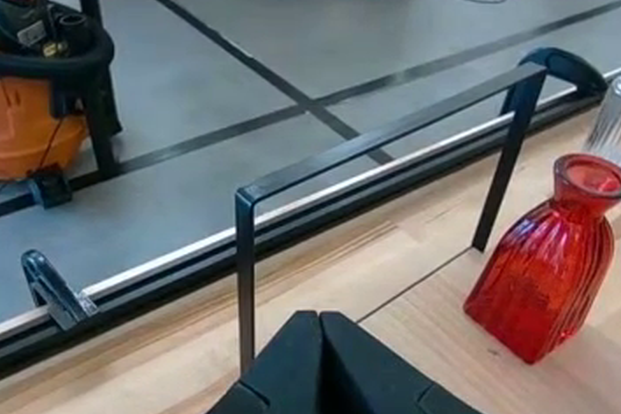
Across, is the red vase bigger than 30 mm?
Yep.
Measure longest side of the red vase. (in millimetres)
~116 mm.
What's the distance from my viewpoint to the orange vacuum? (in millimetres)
~1529 mm.
